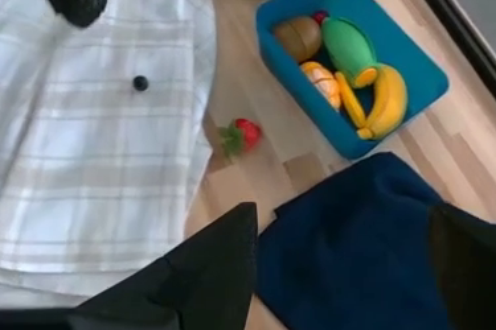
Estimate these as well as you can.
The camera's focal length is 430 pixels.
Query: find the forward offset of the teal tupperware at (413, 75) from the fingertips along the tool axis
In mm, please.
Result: 375 mm.
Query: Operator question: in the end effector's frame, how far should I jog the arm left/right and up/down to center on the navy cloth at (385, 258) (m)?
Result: Right by 0.063 m, then down by 0.187 m.
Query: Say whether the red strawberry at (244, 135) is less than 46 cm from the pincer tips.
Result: Yep.
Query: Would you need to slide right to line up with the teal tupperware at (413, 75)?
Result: Yep.
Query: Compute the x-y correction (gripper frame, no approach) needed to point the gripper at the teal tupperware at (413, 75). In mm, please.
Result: Right by 105 mm, then down by 38 mm.
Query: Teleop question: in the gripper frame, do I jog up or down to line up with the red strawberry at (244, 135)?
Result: Down.
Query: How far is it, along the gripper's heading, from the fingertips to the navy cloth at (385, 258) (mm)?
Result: 248 mm.
